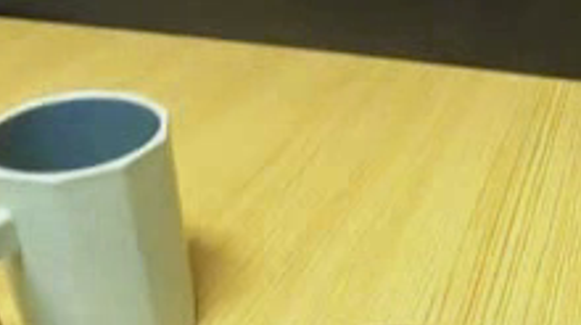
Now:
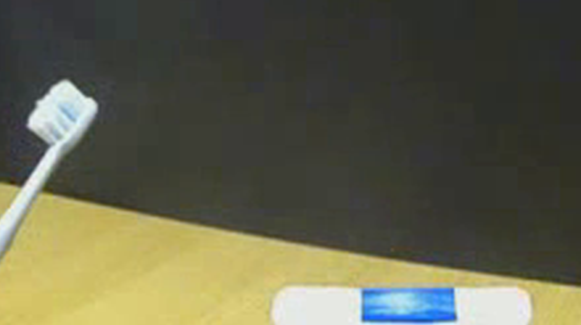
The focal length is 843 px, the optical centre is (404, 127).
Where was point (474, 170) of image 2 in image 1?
out of view
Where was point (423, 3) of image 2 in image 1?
out of view
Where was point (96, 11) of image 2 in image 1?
out of view
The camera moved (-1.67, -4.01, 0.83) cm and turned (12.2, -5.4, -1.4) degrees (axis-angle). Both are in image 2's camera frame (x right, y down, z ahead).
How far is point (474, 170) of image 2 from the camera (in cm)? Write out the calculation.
Same point in image 1: out of view, so can't triangulate
Depth ≈ 55.3 cm
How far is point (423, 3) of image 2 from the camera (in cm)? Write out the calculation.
Same point in image 1: out of view, so can't triangulate
Depth ≈ 53.2 cm
